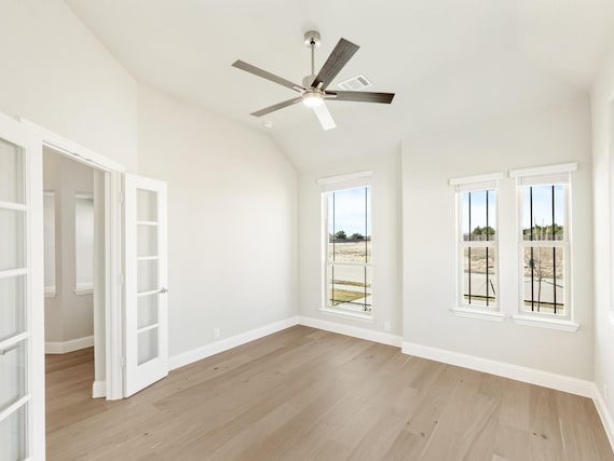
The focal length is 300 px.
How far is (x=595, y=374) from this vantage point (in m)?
2.68

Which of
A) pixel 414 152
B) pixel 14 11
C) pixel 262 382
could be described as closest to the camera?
pixel 14 11

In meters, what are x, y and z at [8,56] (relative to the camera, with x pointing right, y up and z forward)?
(-1.66, 0.97, 1.73)

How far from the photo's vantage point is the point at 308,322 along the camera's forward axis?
5.18m

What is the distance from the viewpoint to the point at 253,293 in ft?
15.0

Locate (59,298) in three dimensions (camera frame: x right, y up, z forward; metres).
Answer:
(-3.36, -0.93, 4.22)

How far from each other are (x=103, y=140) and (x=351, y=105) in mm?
2716

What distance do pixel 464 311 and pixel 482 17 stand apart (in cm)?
290

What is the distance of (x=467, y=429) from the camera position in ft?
7.67

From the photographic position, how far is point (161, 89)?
11.3ft

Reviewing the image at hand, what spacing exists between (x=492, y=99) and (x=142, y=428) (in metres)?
4.46

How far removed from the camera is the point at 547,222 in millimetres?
3059

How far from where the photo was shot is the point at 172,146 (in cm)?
360

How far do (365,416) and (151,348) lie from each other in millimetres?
2331

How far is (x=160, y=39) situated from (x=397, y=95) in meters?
2.46

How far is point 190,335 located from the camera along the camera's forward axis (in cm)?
374

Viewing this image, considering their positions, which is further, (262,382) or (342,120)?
(342,120)

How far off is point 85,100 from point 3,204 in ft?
4.19

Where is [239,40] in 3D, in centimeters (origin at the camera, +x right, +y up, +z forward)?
(-58, 163, 260)

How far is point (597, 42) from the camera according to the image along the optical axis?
215cm

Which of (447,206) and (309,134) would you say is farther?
(309,134)

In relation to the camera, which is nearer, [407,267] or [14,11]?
[14,11]

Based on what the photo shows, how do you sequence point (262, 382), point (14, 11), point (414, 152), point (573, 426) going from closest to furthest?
point (14, 11) < point (573, 426) < point (262, 382) < point (414, 152)
